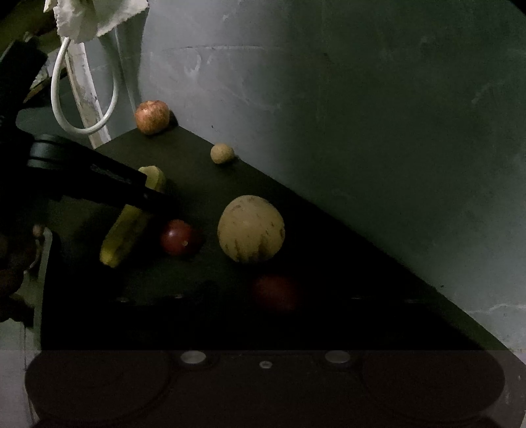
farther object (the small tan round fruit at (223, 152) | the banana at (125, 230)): the small tan round fruit
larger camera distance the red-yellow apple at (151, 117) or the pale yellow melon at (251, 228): the red-yellow apple
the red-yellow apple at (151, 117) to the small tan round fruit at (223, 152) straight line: 6.8 inches
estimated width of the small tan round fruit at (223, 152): 1.1 inches
